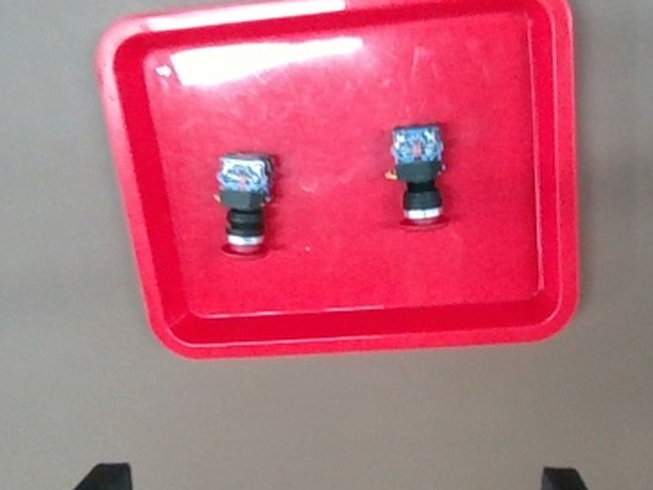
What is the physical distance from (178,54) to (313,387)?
0.286 meters

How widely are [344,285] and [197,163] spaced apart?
14.8 centimetres

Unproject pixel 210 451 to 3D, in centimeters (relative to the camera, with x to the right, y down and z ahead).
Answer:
(-10.2, 18.3, 62.1)

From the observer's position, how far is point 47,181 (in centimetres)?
56.9

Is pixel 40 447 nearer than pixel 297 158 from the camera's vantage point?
No

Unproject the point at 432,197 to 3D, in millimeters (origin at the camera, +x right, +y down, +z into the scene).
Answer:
(76, -34, 495)

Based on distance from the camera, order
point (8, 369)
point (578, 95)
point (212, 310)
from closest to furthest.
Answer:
point (578, 95), point (212, 310), point (8, 369)

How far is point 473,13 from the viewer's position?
47.9cm

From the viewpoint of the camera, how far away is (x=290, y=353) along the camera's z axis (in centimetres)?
55.1

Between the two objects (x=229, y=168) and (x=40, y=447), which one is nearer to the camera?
(x=229, y=168)

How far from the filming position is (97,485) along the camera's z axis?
0.141m

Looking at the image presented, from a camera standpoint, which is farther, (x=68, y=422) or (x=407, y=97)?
(x=68, y=422)

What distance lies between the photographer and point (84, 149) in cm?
55.6

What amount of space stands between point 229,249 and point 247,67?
13.7 centimetres

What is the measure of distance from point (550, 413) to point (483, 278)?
0.133m

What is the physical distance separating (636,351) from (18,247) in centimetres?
50.9

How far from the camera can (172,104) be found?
1.752 ft

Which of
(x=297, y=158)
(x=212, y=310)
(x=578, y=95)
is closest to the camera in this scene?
(x=578, y=95)

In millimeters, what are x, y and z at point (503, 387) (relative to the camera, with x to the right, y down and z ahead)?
(146, 117, 561)

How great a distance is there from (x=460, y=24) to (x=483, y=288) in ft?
0.656

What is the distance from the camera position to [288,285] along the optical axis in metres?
0.563

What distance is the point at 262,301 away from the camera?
0.571 metres

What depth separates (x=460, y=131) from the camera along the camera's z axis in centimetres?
50.6
